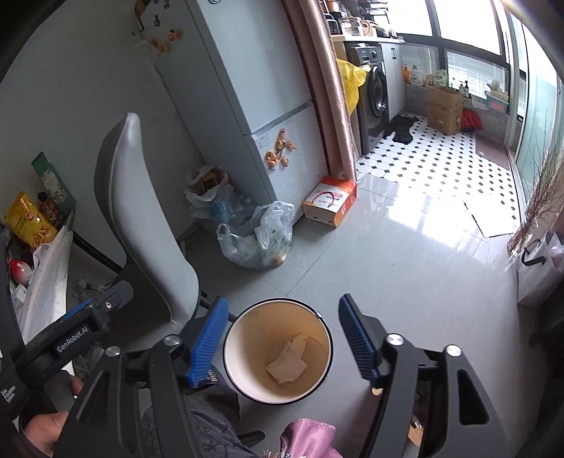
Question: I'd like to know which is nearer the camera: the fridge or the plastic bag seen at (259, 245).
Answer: The fridge

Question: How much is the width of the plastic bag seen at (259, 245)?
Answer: 34.0 cm

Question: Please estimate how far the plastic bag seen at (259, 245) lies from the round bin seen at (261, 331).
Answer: 46.7 cm

